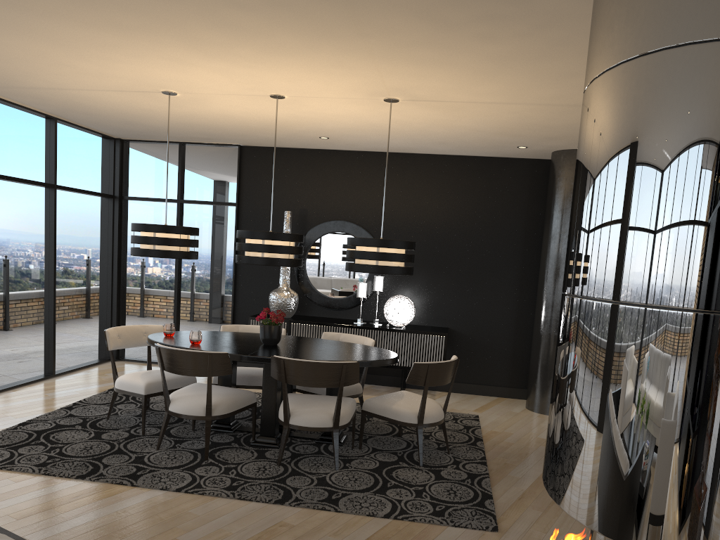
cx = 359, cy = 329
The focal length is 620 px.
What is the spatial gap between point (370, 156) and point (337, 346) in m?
2.91

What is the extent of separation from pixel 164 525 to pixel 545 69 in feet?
11.4

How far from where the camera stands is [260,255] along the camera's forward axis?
4.83m

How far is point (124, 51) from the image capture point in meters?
3.97

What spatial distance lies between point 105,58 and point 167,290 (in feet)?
12.7

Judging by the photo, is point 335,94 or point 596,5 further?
point 335,94

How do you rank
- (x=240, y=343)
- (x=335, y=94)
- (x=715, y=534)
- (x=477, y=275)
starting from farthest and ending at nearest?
(x=477, y=275)
(x=240, y=343)
(x=335, y=94)
(x=715, y=534)

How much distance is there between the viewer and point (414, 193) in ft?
23.5

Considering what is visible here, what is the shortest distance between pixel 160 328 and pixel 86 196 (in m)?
2.56

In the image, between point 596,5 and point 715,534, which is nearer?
point 715,534

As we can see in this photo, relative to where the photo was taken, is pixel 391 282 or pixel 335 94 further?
pixel 391 282

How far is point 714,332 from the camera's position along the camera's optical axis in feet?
4.63

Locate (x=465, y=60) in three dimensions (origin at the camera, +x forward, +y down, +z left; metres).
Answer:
(3.68, -1.60, -0.62)

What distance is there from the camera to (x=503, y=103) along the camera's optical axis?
462cm

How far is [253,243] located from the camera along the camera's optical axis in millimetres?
4757

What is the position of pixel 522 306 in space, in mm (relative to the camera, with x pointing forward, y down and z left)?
(7116, -267, -1858)

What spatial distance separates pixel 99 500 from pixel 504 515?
2.47m

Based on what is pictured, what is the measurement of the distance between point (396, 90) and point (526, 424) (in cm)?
342

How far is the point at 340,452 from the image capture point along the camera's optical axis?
15.8 ft

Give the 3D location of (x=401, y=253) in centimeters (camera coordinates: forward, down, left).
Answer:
(476, -58, -32)

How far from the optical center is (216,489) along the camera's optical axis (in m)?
3.93

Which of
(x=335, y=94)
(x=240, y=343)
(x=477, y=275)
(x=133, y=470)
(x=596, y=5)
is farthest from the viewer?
(x=477, y=275)

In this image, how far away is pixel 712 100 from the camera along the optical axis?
1367 millimetres
